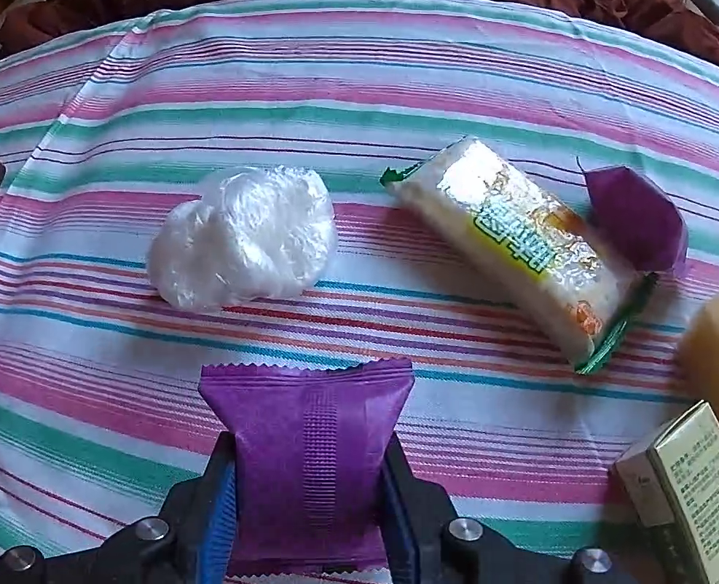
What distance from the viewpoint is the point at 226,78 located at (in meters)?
0.238

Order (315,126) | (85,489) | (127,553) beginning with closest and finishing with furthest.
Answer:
1. (127,553)
2. (85,489)
3. (315,126)

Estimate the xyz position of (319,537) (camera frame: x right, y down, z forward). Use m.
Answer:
(-0.008, 0.058, 0.094)

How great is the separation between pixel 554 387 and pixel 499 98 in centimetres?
15.7

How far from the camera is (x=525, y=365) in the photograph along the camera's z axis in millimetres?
151

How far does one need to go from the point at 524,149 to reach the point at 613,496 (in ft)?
0.518

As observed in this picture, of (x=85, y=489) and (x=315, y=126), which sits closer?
(x=85, y=489)

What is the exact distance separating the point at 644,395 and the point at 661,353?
0.070 ft

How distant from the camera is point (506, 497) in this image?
12.9 cm

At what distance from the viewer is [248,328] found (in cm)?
16.0

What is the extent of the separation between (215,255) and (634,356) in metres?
0.161

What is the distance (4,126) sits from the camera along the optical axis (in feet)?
0.835

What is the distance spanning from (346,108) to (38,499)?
0.229 meters

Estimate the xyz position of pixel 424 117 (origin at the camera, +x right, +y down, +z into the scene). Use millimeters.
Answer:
(34, -88, 214)

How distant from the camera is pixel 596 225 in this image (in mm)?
161

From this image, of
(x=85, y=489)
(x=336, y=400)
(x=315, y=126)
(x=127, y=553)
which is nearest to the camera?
(x=127, y=553)

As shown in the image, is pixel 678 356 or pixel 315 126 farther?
pixel 315 126

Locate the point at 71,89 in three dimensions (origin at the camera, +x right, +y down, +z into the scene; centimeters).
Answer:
(-20.8, -15.9, 26.0)

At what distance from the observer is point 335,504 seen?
0.094 meters

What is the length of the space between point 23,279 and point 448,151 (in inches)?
8.27

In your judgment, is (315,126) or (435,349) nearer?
(435,349)

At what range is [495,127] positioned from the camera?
210mm

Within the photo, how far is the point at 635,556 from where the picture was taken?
4.47 inches
